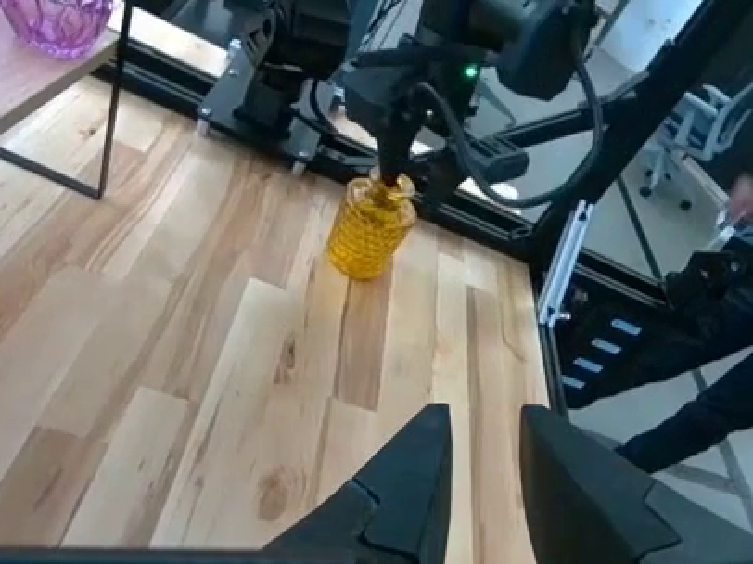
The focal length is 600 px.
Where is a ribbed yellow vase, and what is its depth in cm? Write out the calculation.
Position in the image: (379, 217)
Edges: (355, 276), (387, 185)
Size in the image = √((387 - 355)² + (276 - 185)²) = 96 px
True size ≈ 9.6 cm
Depth = focal length × true size / size in the image = 600 × 9.6 / 96 = 60.0 cm
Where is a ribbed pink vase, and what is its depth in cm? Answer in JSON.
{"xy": [56, 17], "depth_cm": 35.3}
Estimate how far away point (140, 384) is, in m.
0.418
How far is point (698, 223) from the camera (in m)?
3.863
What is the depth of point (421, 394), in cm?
54.0
